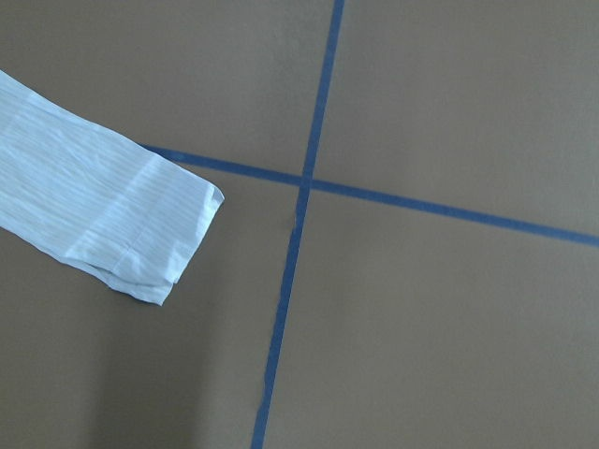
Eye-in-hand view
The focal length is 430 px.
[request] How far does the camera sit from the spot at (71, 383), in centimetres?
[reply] 36.5 centimetres
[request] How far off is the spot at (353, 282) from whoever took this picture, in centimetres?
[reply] 39.8 centimetres
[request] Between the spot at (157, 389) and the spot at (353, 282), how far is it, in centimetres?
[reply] 19.4 centimetres
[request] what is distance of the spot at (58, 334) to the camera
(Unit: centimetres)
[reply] 36.9 centimetres
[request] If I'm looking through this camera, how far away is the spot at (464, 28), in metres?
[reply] 0.443 metres
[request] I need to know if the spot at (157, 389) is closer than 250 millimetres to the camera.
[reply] no
